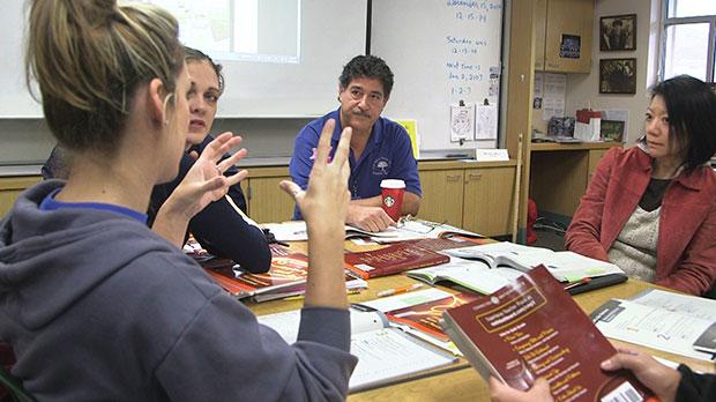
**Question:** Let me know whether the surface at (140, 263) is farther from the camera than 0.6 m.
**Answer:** Yes

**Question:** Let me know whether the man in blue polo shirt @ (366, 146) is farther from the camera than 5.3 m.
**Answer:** No

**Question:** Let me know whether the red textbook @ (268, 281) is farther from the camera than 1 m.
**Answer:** Yes

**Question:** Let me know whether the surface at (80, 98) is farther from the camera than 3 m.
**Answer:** No

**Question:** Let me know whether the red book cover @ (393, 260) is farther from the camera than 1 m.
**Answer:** Yes

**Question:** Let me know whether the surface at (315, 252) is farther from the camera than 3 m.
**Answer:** No

